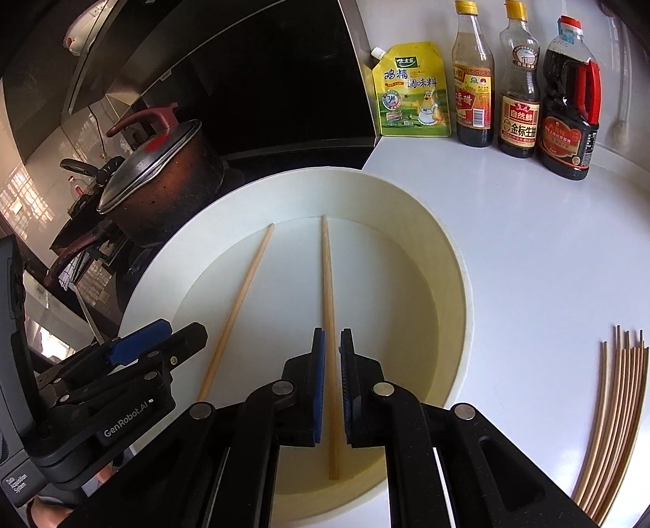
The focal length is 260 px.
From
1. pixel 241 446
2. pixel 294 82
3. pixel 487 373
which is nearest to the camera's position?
pixel 241 446

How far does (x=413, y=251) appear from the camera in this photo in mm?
206

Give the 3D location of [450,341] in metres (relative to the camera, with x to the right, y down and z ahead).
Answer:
(0.073, 0.045, 0.134)

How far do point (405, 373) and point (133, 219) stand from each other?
33.8 centimetres

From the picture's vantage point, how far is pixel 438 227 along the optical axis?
0.153m

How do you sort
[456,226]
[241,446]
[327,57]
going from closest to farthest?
[241,446]
[456,226]
[327,57]

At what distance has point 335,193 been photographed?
0.245 meters

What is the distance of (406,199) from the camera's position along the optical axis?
18.3cm

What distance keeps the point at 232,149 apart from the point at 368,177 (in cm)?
48.3

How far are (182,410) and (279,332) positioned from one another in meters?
0.120

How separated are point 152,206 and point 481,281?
0.362 meters

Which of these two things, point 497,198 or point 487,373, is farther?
point 497,198

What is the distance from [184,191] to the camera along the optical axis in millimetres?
276

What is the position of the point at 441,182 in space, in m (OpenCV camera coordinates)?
(0.151, -0.108, 0.302)

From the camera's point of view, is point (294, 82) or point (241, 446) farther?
point (294, 82)

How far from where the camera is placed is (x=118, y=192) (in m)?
0.228

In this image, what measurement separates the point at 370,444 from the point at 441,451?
0.023 m

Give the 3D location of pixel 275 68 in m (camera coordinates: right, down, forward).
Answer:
(-0.088, -0.343, 0.352)

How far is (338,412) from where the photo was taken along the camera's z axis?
15.0cm

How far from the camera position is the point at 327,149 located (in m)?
0.443

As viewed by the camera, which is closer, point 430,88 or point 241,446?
point 241,446

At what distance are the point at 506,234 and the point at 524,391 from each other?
6.37 inches

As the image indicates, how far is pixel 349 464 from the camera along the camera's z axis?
12.6 centimetres
